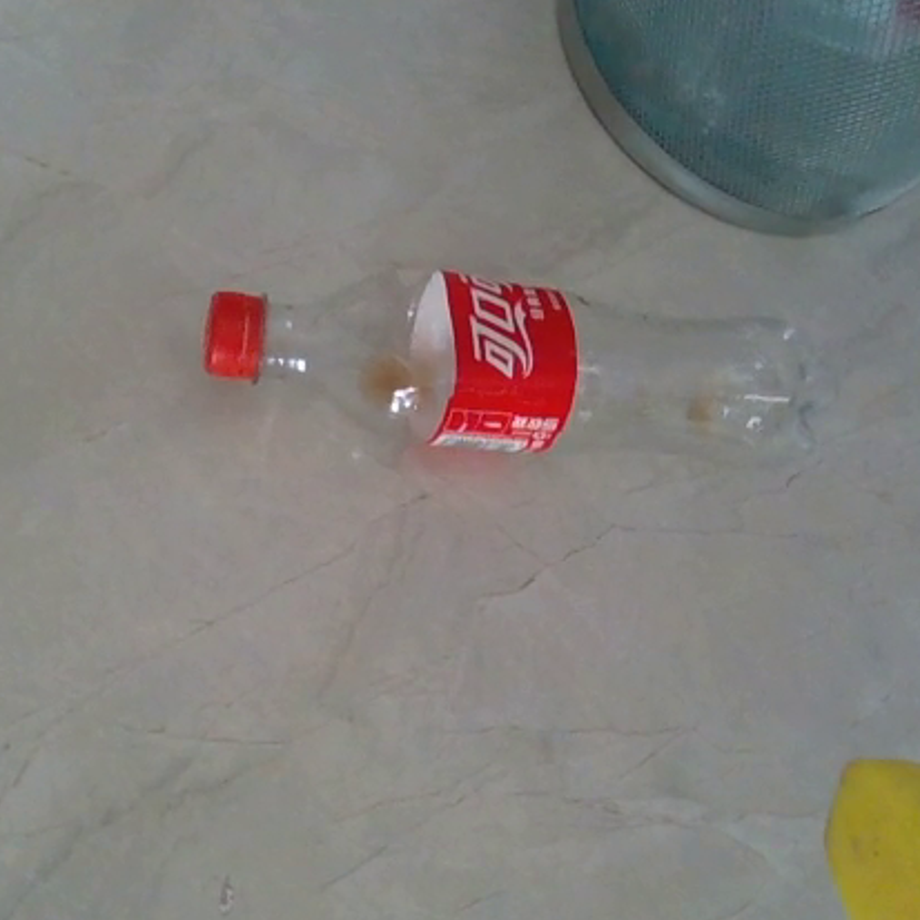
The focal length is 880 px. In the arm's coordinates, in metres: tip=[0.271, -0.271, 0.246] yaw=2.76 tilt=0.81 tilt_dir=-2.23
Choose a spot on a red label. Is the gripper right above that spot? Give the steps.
Red label: at (513, 330)
Going straight down, the gripper lands at: (206, 775)
Offset right in the image ≈ 0.092 m
Offset up in the image ≈ 0.148 m
Image right, in the arm's axes = (cos(yaw), sin(yaw)) = (cos(2.76), sin(2.76)) = (-0.928, 0.372)
Image up, in the arm's axes = (-sin(yaw), cos(yaw)) = (-0.372, -0.928)
Move = offset right · image right + offset up · image up = 0.092 · (-0.928, 0.372) + 0.148 · (-0.372, -0.928) = (-0.140, -0.103) m
Goal = tip + move = (0.271, -0.271) + (-0.140, -0.103) = (0.131, -0.374) m
Length of the move = √((-0.140)² + (-0.103)²) = 0.174 m
Lined up (within 0.02 m)? 0.174 ≥ 0.02, so no
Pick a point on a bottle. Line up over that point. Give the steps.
Bottle: at (457, 361)
Going straight down, the gripper lands at: (206, 775)
Offset right in the image ≈ 0.071 m
Offset up in the image ≈ 0.134 m
Image right, in the arm's axes = (cos(yaw), sin(yaw)) = (cos(2.76), sin(2.76)) = (-0.928, 0.372)
Image up, in the arm's axes = (-sin(yaw), cos(yaw)) = (-0.372, -0.928)
Move = offset right · image right + offset up · image up = 0.071 · (-0.928, 0.372) + 0.134 · (-0.372, -0.928) = (-0.116, -0.098) m
Goal = tip + move = (0.271, -0.271) + (-0.116, -0.098) = (0.155, -0.369) m
Length of the move = √((-0.116)² + (-0.098)²) = 0.152 m
Lined up to begin with (within 0.02 m)? 0.152 ≥ 0.02, so no
